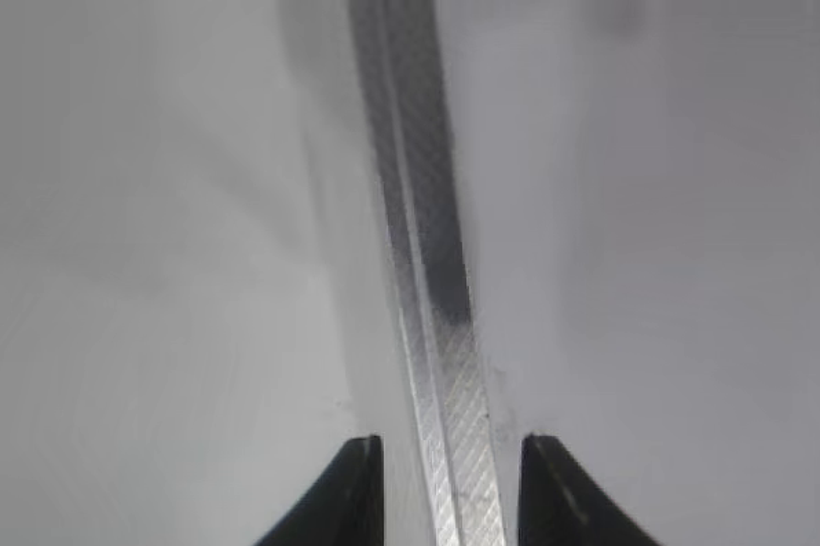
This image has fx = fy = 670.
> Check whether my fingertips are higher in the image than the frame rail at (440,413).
No.
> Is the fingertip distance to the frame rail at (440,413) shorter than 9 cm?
Yes.
